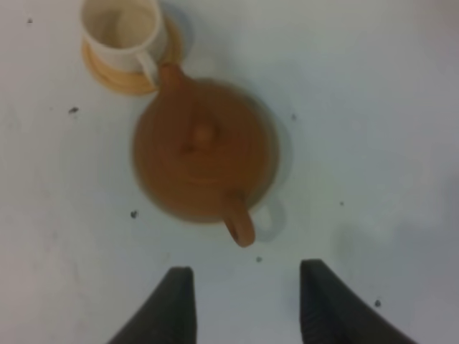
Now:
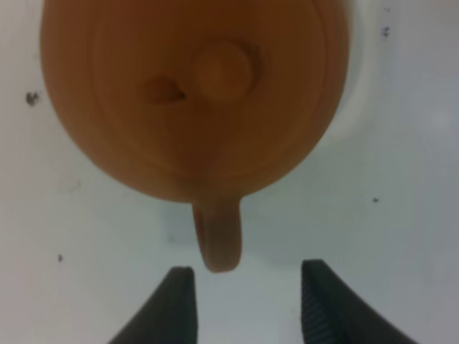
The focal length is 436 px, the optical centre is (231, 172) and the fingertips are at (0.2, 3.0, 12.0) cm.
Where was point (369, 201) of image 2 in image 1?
[338, 203]
